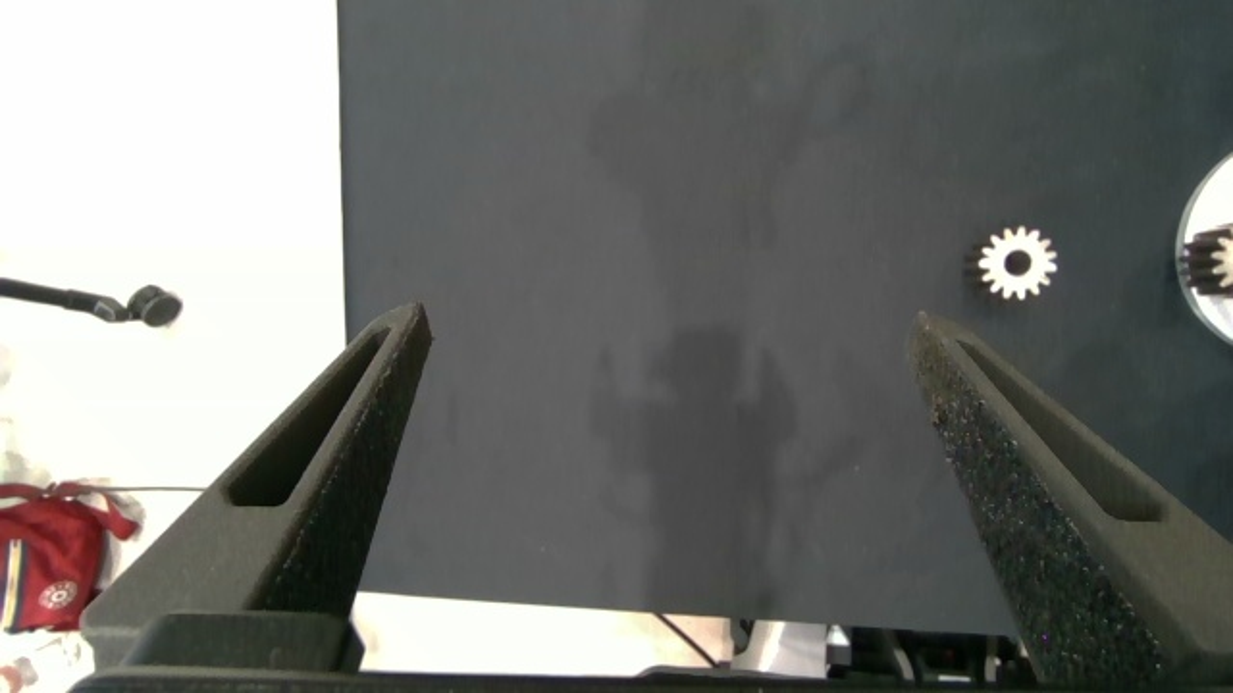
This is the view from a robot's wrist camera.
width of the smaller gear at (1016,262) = 4.3 cm
